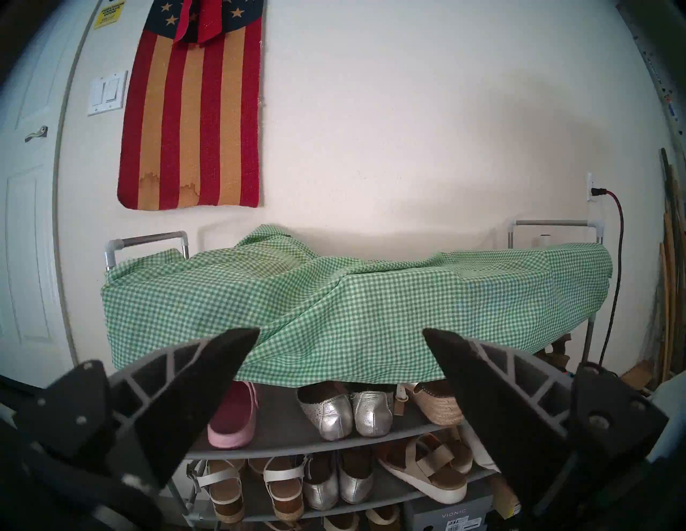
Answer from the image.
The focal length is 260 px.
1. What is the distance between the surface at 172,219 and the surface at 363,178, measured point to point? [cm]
Roughly 48.1 cm
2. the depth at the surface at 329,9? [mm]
Roughly 593 mm
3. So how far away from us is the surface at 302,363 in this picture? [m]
Roughly 0.325 m
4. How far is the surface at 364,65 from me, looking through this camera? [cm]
Roughly 62.5 cm
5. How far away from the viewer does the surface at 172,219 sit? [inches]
Roughly 23.4 in
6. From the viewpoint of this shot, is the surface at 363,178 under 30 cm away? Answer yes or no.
No
